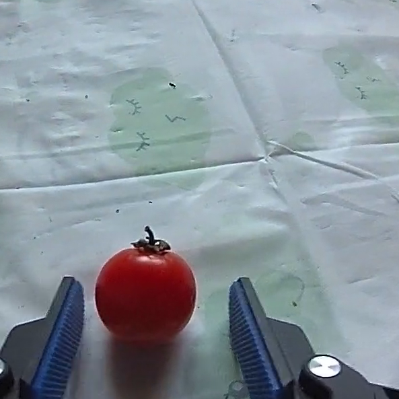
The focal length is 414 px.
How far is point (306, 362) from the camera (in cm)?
7.8
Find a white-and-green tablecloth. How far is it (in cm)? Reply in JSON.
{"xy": [224, 80], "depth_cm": 19.6}
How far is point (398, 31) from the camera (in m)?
0.249
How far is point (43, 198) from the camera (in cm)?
15.0
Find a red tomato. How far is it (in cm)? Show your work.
Position in the image: (146, 296)
Opposite edges: (109, 258), (181, 330)
Size in the image = √((181 - 109)² + (330 - 258)²) = 102 px
Physical size ≈ 2.9 cm
Distance from the camera = focal length · physical size / size in the image = 414 · 2.9 / 102 = 11.8 cm
